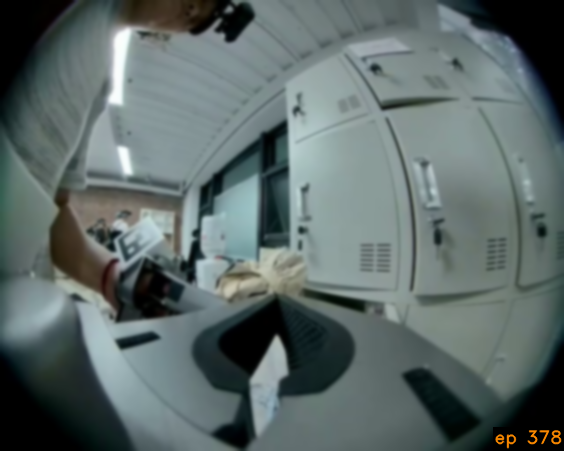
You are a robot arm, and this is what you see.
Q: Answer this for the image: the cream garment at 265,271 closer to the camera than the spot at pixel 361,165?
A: yes
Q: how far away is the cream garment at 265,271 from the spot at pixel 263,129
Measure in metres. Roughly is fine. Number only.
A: 2.01
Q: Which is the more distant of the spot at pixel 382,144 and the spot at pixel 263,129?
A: spot at pixel 263,129
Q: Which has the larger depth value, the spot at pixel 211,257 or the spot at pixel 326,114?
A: spot at pixel 211,257
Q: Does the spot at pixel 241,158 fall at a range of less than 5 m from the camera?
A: yes
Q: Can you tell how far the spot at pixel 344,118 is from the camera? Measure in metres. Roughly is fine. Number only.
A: 0.30
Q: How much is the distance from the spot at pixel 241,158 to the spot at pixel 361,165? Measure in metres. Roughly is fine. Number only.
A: 2.29
